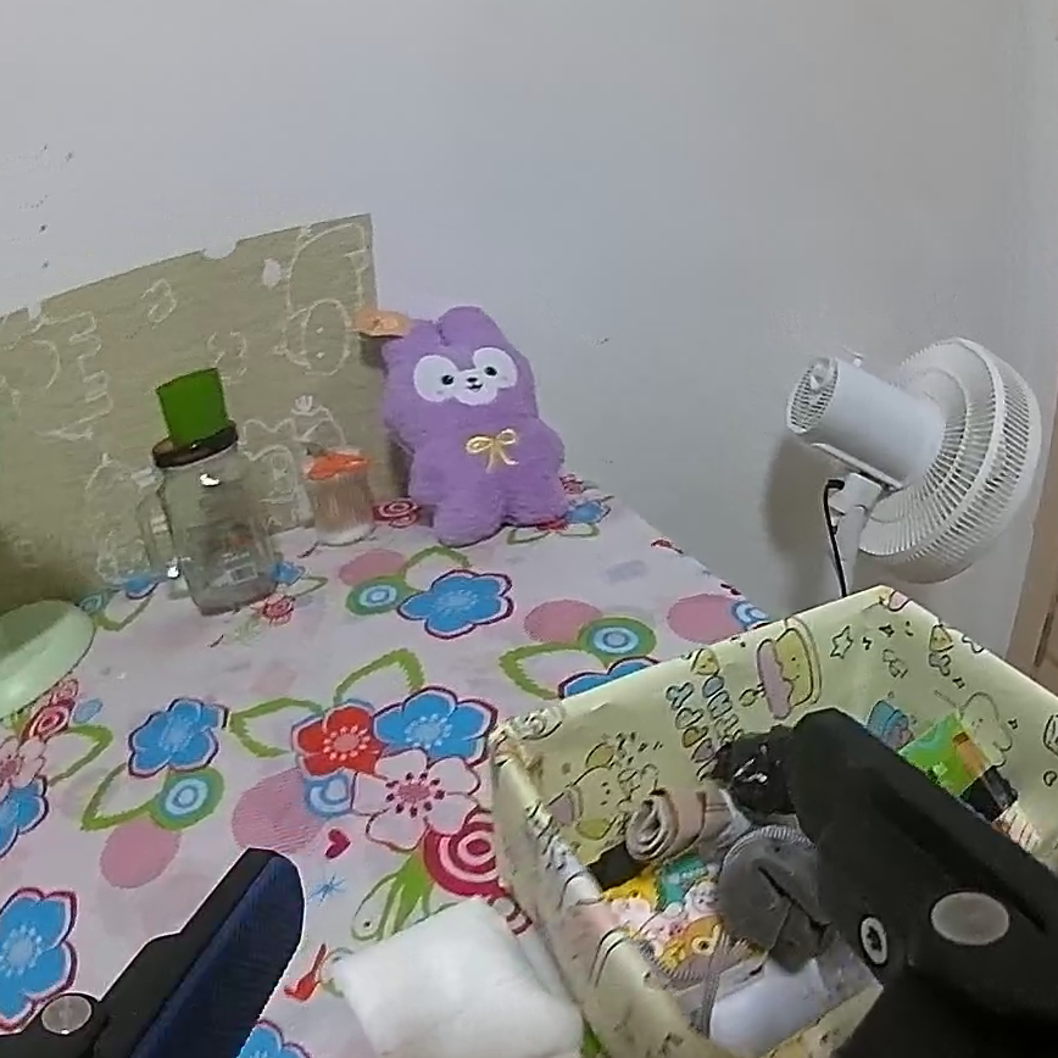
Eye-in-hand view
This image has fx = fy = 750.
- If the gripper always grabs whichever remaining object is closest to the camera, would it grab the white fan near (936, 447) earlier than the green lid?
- No.
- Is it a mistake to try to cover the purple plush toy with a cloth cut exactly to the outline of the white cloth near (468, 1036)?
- Yes.
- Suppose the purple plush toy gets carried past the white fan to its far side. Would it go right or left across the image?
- Right.
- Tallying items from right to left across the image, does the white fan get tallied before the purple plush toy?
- Yes.
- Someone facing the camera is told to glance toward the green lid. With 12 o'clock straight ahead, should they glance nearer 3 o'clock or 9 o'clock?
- 3 o'clock.
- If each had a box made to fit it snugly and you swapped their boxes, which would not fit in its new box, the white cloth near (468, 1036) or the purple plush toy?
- The purple plush toy.
